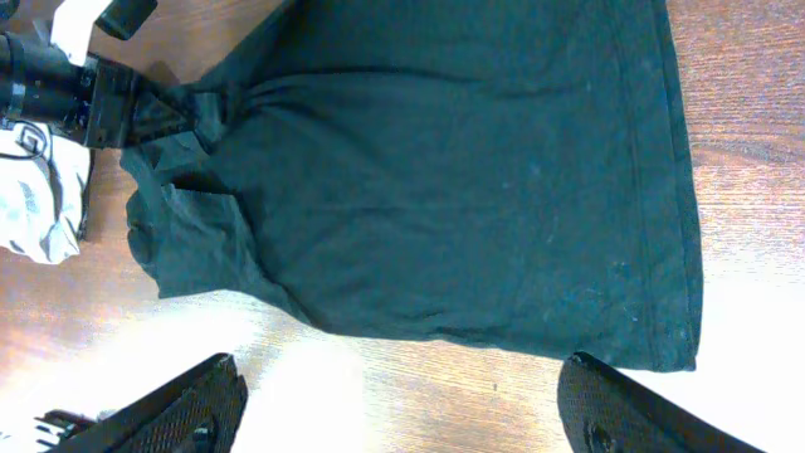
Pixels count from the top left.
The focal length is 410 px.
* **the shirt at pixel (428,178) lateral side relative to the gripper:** right
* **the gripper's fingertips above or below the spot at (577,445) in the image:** above
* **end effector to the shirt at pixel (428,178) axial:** 10.0 inches
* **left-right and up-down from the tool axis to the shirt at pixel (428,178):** 0.9 inches to the right and 1.3 inches down
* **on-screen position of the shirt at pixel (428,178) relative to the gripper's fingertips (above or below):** above
